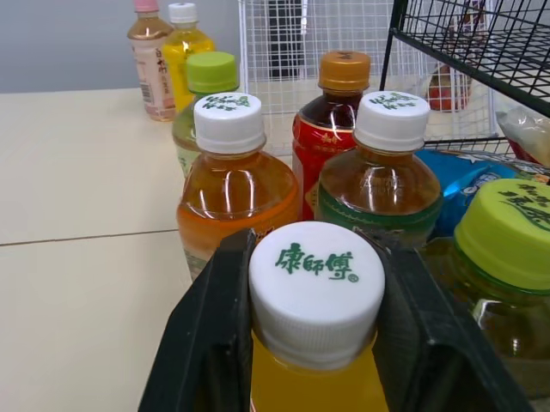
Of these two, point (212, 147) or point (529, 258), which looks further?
point (212, 147)

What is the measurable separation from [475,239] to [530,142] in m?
0.237

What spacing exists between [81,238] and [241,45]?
9.69 inches

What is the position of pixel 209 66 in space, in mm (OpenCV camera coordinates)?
(-38, -80, 191)

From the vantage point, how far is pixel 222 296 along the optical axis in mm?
64

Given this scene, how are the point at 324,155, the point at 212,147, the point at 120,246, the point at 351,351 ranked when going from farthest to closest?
1. the point at 120,246
2. the point at 324,155
3. the point at 212,147
4. the point at 351,351

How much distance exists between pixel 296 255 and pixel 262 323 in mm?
17

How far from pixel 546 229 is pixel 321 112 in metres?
0.150

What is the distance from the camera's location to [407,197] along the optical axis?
14.7 cm

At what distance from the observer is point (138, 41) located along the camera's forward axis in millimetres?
438

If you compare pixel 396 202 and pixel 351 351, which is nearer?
pixel 351 351

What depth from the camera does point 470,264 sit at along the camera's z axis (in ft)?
0.309

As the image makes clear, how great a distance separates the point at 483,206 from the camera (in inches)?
3.56

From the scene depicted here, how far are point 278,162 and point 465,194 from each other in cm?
13.4

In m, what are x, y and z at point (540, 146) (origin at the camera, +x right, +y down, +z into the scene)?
(0.209, -0.047, 0.260)

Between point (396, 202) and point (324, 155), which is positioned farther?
point (324, 155)

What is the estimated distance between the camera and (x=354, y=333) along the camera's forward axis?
68mm

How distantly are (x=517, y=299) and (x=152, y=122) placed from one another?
1.661 feet

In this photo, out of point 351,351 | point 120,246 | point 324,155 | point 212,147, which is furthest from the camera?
point 120,246

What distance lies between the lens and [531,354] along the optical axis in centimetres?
9.6

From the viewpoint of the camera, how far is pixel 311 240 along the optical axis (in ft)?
0.266

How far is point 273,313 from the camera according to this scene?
0.220 feet

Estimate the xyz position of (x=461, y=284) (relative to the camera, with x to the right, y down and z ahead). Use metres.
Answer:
(0.055, 0.023, 0.098)
